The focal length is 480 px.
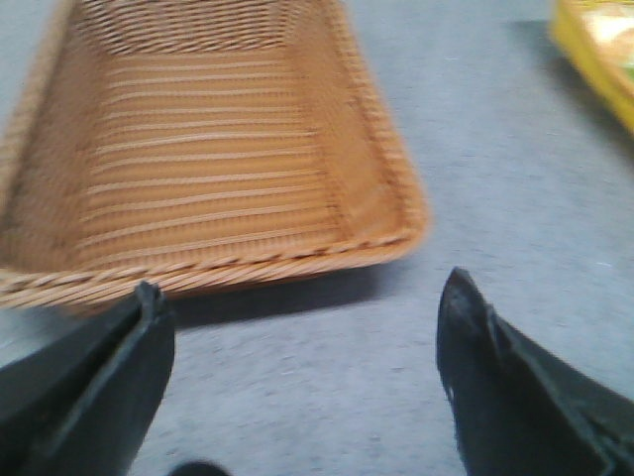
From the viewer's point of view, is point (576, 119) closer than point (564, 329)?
No

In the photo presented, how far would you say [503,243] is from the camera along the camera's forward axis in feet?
1.160

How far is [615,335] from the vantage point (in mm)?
308

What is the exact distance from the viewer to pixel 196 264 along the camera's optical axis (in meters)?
0.239

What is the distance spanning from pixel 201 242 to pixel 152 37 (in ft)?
0.825

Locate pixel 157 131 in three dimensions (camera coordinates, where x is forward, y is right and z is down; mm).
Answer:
(391, -129, -68)

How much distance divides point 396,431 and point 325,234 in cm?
12.8

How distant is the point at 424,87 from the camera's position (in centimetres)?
48.8

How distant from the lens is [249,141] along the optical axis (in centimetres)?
38.9

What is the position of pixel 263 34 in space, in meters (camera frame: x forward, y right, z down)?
(0.481, -0.054, -0.179)

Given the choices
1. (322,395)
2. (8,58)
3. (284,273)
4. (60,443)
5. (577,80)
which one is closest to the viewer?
(60,443)

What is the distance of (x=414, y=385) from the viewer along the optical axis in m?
0.275

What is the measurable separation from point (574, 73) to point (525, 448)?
54.3 cm

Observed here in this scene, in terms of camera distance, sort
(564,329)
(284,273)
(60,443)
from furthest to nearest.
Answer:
(564,329) → (284,273) → (60,443)

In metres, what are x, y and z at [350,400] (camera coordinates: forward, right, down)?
(0.267, 0.018, 0.101)

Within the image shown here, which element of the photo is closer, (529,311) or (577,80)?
(529,311)

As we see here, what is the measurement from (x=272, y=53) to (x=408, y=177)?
25.4 cm

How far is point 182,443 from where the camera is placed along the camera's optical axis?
245 mm

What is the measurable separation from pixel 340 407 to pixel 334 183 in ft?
0.504

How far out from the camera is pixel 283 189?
0.352 meters

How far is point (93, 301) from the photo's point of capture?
226 millimetres

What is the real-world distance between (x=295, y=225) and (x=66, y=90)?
201 millimetres
